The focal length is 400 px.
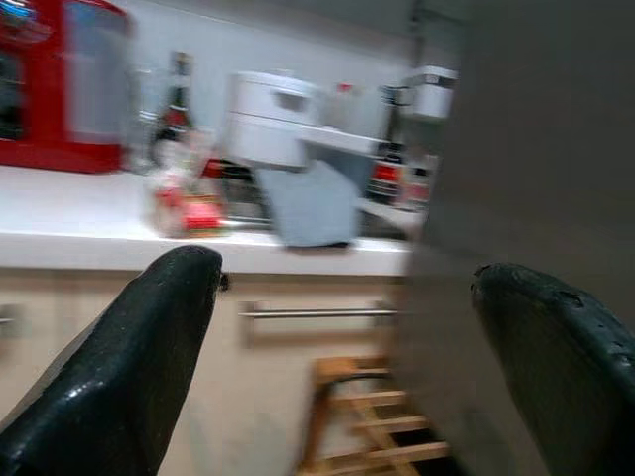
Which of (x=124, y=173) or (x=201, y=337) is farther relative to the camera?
(x=124, y=173)

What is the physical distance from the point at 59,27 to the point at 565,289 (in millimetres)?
768

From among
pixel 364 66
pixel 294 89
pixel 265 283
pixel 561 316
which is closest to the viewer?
pixel 561 316

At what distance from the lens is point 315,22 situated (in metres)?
0.93

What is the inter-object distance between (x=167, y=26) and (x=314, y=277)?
68.4 centimetres

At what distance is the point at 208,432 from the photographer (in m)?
0.53

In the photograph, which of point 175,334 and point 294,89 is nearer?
point 175,334

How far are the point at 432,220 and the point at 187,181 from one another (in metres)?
0.27

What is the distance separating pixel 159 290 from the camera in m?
0.07

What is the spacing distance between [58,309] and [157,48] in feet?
2.15

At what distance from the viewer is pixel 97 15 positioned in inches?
25.01

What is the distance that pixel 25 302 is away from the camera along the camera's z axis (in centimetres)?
40.5

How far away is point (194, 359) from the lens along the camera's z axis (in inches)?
3.48

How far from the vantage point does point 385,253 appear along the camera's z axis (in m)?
0.52

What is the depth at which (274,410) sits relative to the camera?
0.56 meters

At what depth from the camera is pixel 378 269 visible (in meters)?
0.52

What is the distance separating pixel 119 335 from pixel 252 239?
40.6 cm

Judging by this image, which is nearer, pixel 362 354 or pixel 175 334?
pixel 175 334

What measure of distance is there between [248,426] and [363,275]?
266 millimetres

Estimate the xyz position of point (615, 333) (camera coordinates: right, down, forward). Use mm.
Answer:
(48, 16, 64)

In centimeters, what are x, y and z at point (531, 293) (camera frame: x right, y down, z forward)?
(4.2, 1.2, 7.9)

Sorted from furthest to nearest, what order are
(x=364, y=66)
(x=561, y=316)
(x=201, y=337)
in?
(x=364, y=66), (x=201, y=337), (x=561, y=316)

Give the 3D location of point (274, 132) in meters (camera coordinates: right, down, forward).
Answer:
(-0.080, -0.191, 0.748)
